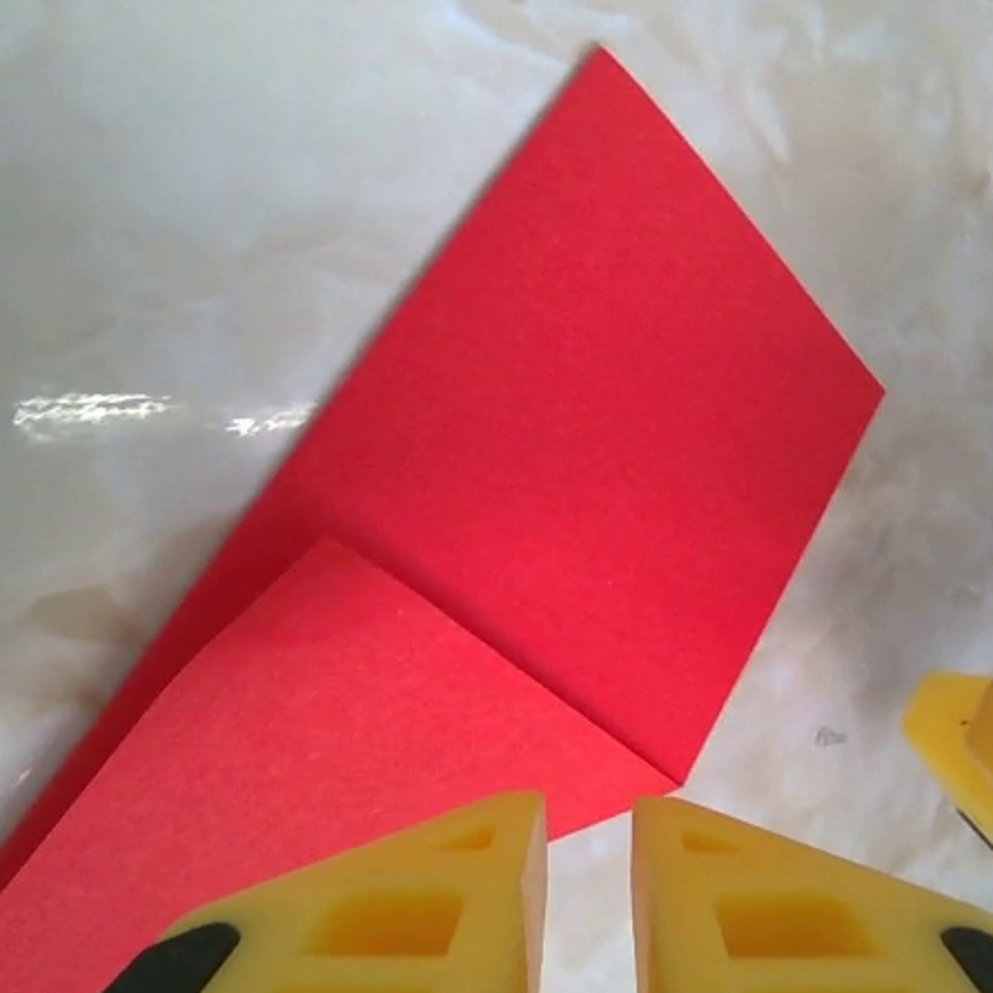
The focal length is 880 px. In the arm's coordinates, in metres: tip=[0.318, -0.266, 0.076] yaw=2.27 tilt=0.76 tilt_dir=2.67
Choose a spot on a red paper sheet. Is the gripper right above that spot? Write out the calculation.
Red paper sheet: pixel (343, 715)
Going straight down, the gripper lands at: (340, 681)
Gap right in the picture: about 0.000 m
Gap up in the picture: about -0.006 m
Picture right, in the arm's axes = (cos(yaw), sin(yaw)) = (cos(2.27), sin(2.27)) = (-0.644, 0.765)
Picture up, in the arm's axes = (-sin(yaw), cos(yaw)) = (-0.765, -0.644)
Move = gap right * picture right + gap up * picture up = 0.000 * (-0.644, 0.765) + (-0.006) * (-0.765, -0.644) = (0.005, 0.004) m
Goal = tip + move = (0.318, -0.266) + (0.005, 0.004) = (0.323, -0.262) m
Length of the move = sqrt(0.005^2 + 0.004^2) = 0.006 m
Lined up (within 0.02 m)? 0.006 < 0.02, so yes
